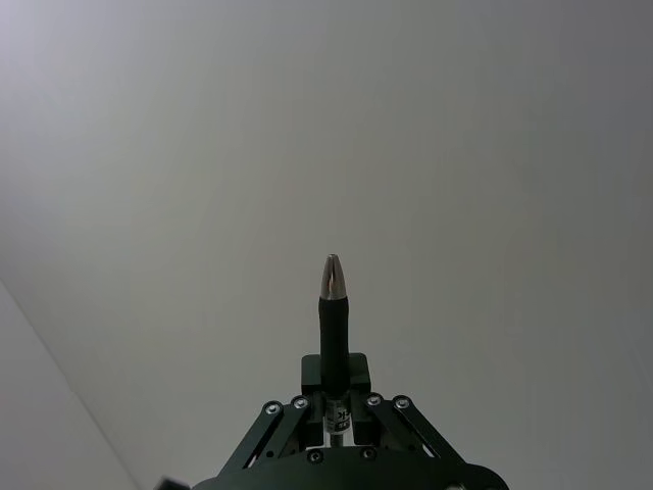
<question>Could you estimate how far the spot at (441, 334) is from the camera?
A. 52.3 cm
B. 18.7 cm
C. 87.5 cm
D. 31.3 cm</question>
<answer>D. 31.3 cm</answer>
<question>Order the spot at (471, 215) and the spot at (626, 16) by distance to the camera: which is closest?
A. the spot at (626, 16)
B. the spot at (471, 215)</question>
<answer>A. the spot at (626, 16)</answer>
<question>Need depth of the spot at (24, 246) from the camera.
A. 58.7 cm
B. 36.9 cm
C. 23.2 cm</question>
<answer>A. 58.7 cm</answer>
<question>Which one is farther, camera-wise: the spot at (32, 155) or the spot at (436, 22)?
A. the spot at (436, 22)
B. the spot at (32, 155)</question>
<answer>B. the spot at (32, 155)</answer>
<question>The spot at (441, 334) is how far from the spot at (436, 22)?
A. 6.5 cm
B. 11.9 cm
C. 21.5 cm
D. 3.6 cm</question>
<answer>C. 21.5 cm</answer>
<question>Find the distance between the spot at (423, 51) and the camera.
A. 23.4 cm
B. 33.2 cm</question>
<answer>A. 23.4 cm</answer>
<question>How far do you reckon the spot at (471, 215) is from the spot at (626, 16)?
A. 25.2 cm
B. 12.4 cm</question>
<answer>B. 12.4 cm</answer>
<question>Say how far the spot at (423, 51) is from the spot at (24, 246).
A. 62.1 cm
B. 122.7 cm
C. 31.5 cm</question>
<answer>A. 62.1 cm</answer>
